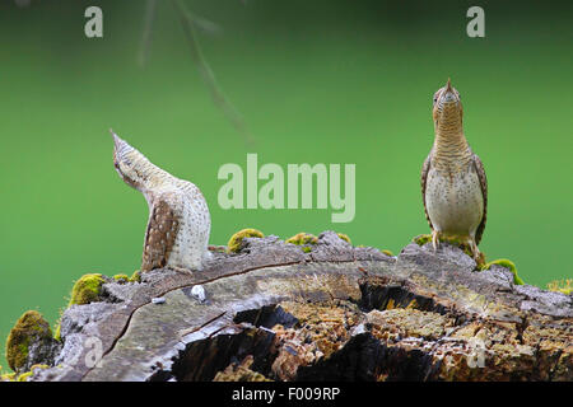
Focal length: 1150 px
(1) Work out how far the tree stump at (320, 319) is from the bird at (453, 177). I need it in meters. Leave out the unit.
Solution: 0.241
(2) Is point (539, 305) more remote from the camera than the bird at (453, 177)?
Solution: No.
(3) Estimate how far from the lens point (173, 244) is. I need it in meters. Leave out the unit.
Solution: 0.842
